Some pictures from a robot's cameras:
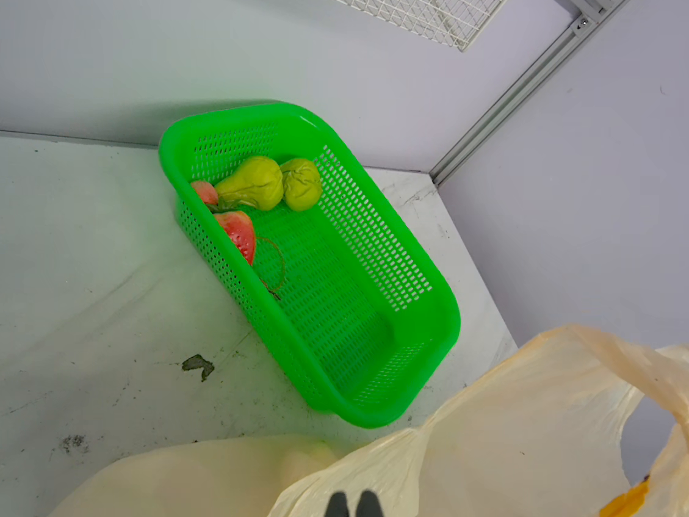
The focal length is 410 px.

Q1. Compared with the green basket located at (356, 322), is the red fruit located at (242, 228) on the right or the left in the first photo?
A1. left

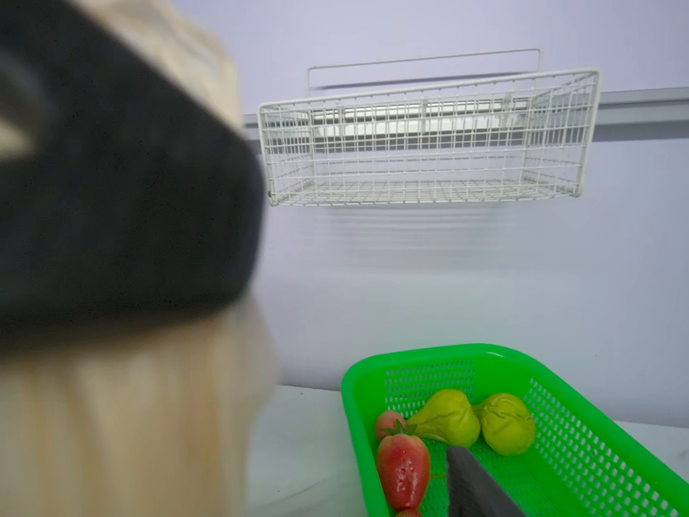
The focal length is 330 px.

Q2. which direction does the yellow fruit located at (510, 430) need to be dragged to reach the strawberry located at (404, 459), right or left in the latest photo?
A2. left

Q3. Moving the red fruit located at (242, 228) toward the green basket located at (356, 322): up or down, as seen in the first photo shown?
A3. down

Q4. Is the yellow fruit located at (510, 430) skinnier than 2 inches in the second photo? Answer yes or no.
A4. no

